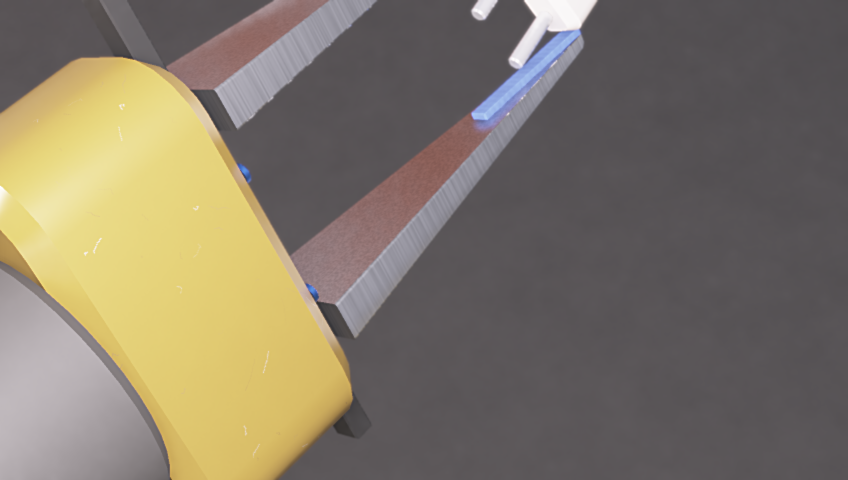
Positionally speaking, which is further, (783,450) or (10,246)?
(783,450)

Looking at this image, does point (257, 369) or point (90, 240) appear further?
point (257, 369)

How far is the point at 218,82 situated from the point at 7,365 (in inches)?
3.18

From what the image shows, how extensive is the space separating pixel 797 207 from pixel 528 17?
0.43 metres

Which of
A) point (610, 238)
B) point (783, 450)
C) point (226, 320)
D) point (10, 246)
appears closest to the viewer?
point (10, 246)

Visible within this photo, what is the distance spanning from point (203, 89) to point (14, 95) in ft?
5.34

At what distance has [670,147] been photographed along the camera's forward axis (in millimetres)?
1783

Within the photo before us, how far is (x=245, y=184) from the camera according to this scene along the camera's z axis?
0.34 metres

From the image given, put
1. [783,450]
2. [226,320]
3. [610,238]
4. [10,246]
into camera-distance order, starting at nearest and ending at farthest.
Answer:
[10,246], [226,320], [783,450], [610,238]

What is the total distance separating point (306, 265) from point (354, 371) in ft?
4.07

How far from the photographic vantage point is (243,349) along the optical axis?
338 mm

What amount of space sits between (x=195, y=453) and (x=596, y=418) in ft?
4.15

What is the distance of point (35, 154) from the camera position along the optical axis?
311 millimetres

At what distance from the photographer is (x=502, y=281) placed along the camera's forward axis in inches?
66.18

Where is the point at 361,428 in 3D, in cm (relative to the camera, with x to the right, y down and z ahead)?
(-1.6, 4.8, 39.1)

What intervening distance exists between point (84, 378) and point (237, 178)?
0.191ft

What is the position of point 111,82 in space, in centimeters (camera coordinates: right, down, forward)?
(-6.6, -3.3, 32.4)

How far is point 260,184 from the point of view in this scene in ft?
5.86

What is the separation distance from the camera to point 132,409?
1.015 feet

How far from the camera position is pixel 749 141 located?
1.78 meters

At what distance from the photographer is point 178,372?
0.33m

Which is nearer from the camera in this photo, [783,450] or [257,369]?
[257,369]

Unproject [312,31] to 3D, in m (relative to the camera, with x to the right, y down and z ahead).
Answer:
(-0.026, -0.049, 0.359)
